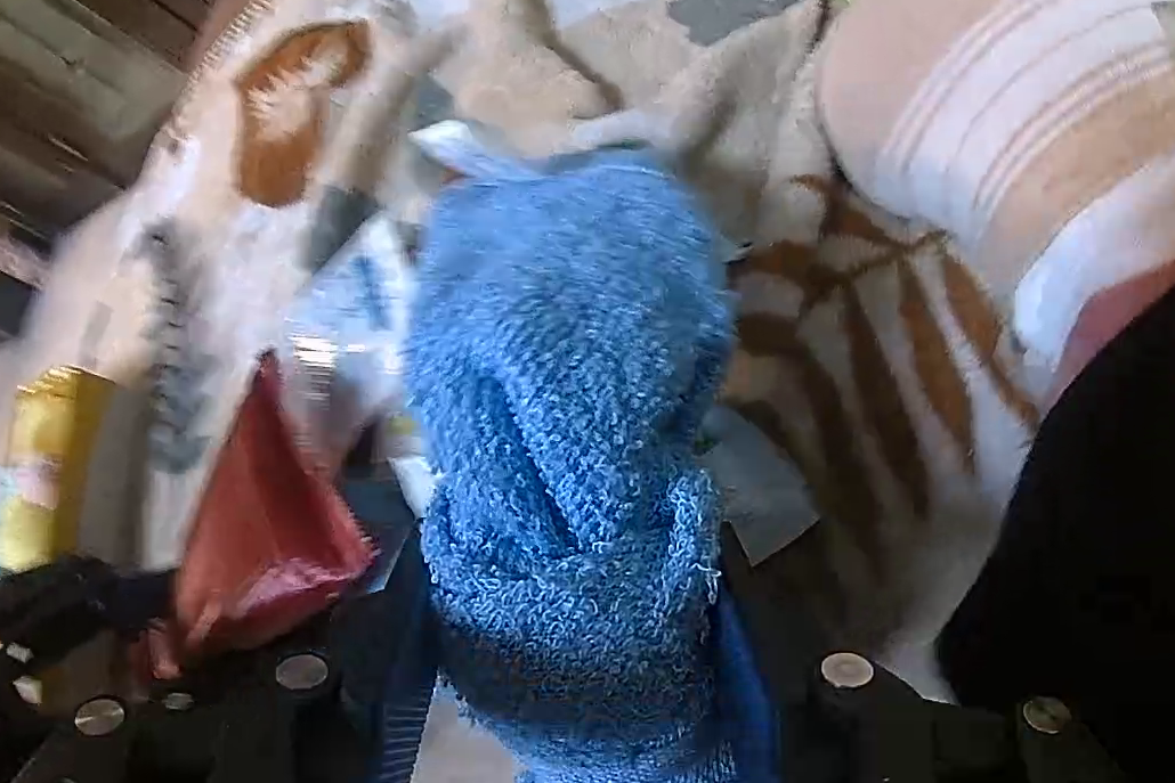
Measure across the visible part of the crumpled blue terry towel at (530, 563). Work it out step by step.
True size ≈ 4.3 cm
Edges: (426, 573), (721, 545)
Size in pixels = √((721 - 426)² + (573 - 545)²) = 296 px
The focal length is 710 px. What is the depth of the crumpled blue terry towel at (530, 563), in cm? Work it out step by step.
Depth = focal length · true size / size in pixels = 710 · 4.3 / 296 = 10.3 cm
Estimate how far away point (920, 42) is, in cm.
13.7
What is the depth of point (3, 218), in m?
1.934
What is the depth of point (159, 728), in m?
0.065
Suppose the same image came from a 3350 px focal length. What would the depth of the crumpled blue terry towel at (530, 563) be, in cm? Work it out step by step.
Depth = focal length · true size / size in pixels = 3350 · 4.3 / 296 = 48.7 cm
